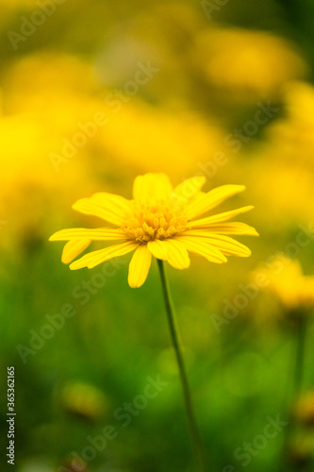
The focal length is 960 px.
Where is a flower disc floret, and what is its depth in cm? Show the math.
Pixel: (154, 222)
Opposite edges: (122, 225), (187, 220)
Size in pixels = √((187 - 122)² + (225 - 220)²) = 65 px
Actual size ≈ 1.6 cm
Distance = focal length · actual size / size in pixels = 960 · 1.6 / 65 = 23.6 cm
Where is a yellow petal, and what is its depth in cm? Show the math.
Pixel: (90, 234)
Opposite edges: (50, 236), (125, 234)
Size in pixels = √((125 - 50)² + (236 - 234)²) = 75 px
Actual size ≈ 1.8 cm
Distance = focal length · actual size / size in pixels = 960 · 1.8 / 75 = 23.0 cm
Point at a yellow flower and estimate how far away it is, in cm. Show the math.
Pixel: (157, 227)
Opposite edges: (50, 238), (250, 208)
Size in pixels = √((250 - 50)² + (238 - 208)²) = 202 px
Actual size ≈ 4.9 cm
Distance = focal length · actual size / size in pixels = 960 · 4.9 / 202 = 23.3 cm
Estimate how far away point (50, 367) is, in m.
0.291
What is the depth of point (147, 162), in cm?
33.5
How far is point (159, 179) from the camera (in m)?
0.254
